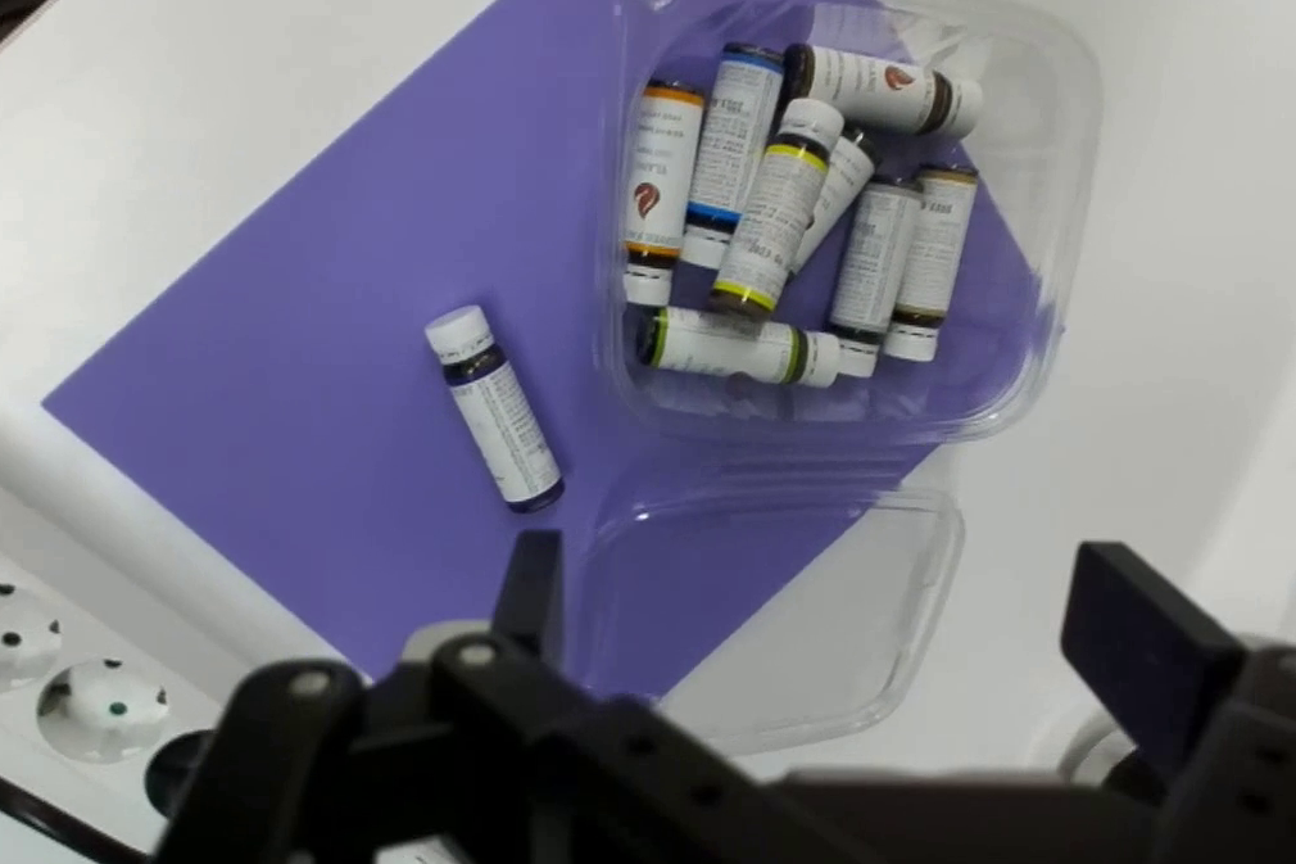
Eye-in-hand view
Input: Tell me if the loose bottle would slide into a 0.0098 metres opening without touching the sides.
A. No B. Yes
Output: A.
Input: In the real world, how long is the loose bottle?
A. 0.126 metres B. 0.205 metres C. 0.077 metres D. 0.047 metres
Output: C.
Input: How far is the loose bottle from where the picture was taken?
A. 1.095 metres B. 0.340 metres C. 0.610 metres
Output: B.
